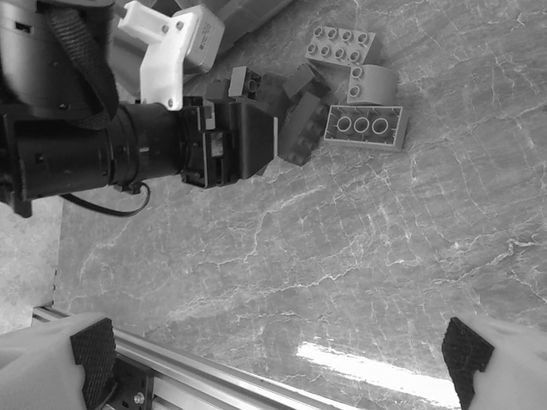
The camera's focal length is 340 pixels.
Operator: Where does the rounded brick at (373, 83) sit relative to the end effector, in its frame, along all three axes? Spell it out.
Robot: right: seventy-nine millimetres, up: forty-one millimetres, forward: two hundred nineteen millimetres
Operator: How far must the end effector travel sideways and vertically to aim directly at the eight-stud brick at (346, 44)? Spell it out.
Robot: right: sixty-two millimetres, up: sixty-nine millimetres
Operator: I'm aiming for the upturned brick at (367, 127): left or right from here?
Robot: right
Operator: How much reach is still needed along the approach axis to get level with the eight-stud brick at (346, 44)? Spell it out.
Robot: two hundred sixty millimetres
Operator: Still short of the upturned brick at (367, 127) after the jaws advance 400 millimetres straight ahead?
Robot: nope
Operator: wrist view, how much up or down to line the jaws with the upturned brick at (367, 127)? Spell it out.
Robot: up: eight millimetres
